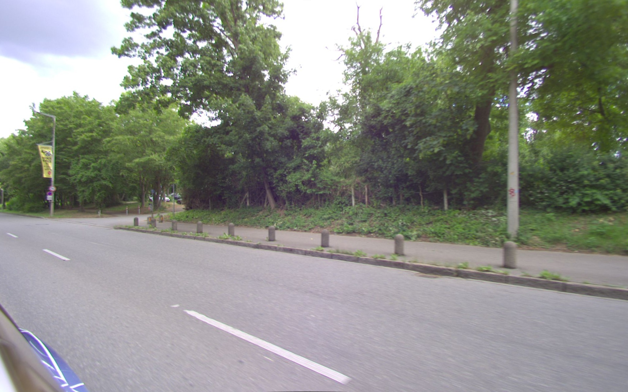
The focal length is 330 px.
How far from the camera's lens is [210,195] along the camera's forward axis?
944 inches

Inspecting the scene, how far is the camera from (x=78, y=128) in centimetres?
4029

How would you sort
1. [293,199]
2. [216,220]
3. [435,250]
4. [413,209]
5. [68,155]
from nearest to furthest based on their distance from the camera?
[435,250], [413,209], [293,199], [216,220], [68,155]

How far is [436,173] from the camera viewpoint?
1238 centimetres

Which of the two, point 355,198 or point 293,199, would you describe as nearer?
point 355,198

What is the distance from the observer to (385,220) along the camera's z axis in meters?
13.3

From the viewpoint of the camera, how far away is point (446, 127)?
12.0 meters

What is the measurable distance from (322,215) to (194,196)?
13448mm

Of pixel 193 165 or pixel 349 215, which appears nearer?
pixel 349 215

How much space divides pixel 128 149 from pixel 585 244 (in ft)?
125

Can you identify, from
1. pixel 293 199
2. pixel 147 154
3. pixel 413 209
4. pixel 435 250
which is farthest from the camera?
pixel 147 154

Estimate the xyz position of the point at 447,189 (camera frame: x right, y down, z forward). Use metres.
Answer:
(6.03, -0.21, 14.18)

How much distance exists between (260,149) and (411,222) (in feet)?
32.9

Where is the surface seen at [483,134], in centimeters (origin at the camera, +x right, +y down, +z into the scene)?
(708, -239, 1325)

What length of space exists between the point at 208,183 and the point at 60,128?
2722cm

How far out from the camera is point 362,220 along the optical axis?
14.0m

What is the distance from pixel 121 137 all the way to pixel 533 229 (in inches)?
1668

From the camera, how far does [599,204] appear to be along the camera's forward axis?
9.67 meters

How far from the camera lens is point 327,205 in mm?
16638

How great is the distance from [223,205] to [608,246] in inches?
791

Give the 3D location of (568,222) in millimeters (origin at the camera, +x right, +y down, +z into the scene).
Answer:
(7721, 805, 9710)

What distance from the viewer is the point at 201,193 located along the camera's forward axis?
2359 centimetres

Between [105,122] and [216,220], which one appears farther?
[105,122]
